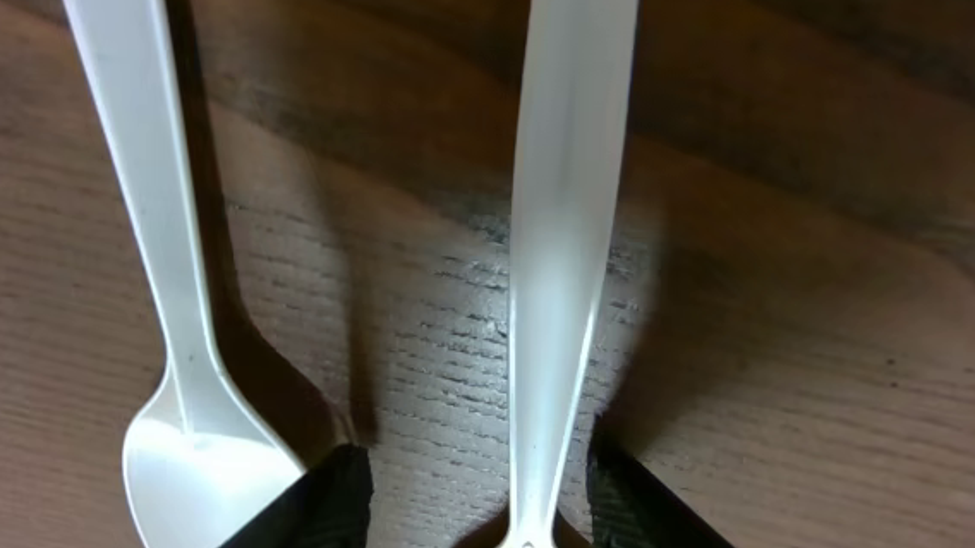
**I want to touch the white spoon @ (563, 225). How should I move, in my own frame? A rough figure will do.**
1 centimeter to the right, 5 centimeters up, 1 centimeter back

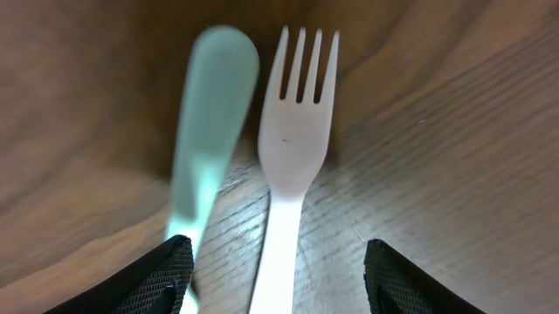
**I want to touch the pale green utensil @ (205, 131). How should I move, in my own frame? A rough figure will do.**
3 centimeters to the left, 3 centimeters up, 3 centimeters forward

